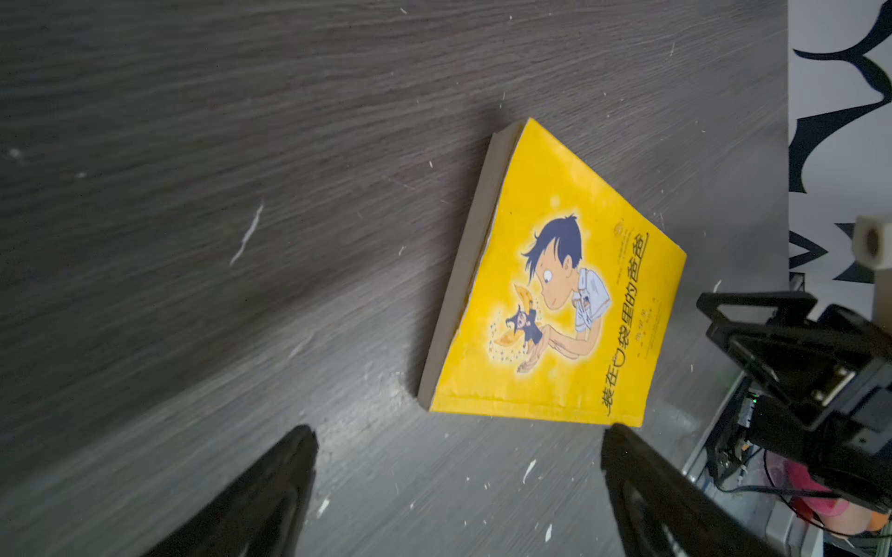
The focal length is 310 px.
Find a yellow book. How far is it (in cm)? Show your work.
Position in the image: (546, 343)
Edges: (527, 417), (592, 171)
Size in the image = sqrt((592 - 527)^2 + (417 - 171)^2) = 254 px
True size: about 14.3 cm
Depth = focal length * true size / size in the image = 310 * 14.3 / 254 = 17.5 cm
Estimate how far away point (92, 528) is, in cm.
10.1
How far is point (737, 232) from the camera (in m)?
0.382
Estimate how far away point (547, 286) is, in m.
0.182
